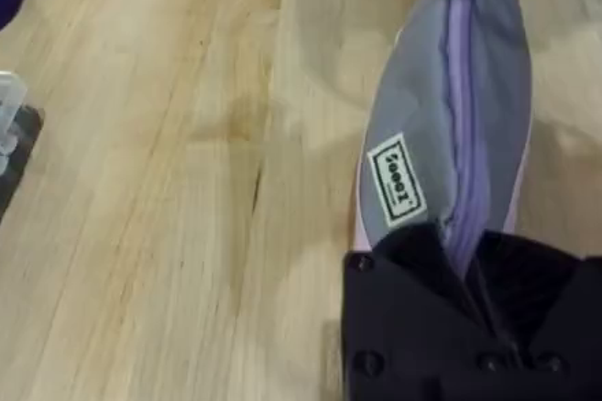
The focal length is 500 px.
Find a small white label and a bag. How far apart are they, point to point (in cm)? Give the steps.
Small white label: at (396, 178), depth ≈ 20.6 cm
Bag: at (441, 164), depth ≈ 19.1 cm
Offset across the image ≈ 1.6 cm
Depth offset = 20.6 - 19.1 = 1.5 cm
Distance = sqrt(offset across the image^2 + depth offset^2) = sqrt(1.6^2 + 1.5^2) = 2.2 cm
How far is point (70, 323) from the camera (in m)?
0.246
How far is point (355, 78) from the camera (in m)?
0.329
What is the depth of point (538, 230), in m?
0.276
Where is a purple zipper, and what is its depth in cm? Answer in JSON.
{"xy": [465, 230], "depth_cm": 18.2}
